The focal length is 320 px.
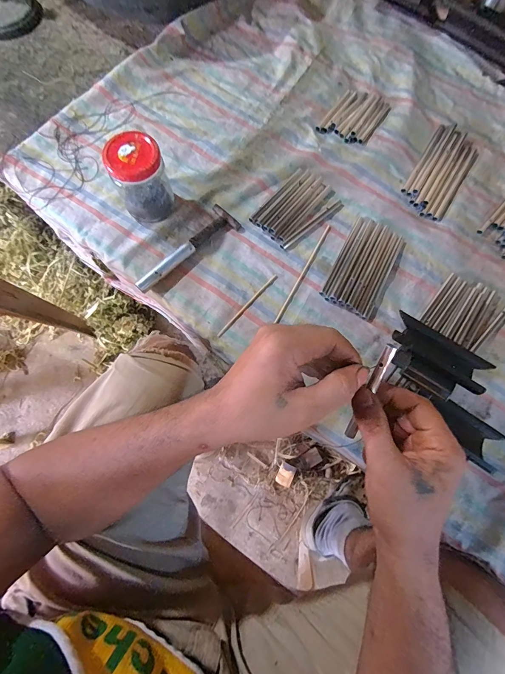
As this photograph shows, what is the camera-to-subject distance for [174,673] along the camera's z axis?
0.878 feet

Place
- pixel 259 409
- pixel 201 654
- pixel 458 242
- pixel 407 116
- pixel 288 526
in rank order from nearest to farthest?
pixel 259 409 < pixel 201 654 < pixel 458 242 < pixel 407 116 < pixel 288 526

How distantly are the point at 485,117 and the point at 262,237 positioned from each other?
1.292 feet

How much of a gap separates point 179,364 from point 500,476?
15.18 inches

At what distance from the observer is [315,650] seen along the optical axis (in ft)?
1.126

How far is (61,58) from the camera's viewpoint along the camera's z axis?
51.7 cm

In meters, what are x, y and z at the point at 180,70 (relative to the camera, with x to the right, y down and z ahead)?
(-0.115, -0.427, 0.515)

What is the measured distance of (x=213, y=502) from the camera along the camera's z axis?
0.858m

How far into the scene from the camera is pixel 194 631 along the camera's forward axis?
357mm

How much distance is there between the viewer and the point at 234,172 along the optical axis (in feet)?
1.541

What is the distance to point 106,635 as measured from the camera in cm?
25.7

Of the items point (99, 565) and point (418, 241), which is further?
point (418, 241)

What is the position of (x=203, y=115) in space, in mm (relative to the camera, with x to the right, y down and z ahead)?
(-76, -342, 498)

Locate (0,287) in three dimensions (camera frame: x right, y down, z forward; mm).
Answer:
(-512, -100, 653)

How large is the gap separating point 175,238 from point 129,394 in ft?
0.732

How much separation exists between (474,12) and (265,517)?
1.079 meters

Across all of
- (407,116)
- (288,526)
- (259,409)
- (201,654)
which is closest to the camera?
(259,409)

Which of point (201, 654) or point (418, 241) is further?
point (418, 241)

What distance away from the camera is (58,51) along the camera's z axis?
1.711 ft

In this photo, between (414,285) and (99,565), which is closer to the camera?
(99,565)

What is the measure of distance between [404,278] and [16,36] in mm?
737

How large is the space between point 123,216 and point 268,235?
0.206 meters

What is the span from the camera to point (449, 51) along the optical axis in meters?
0.520
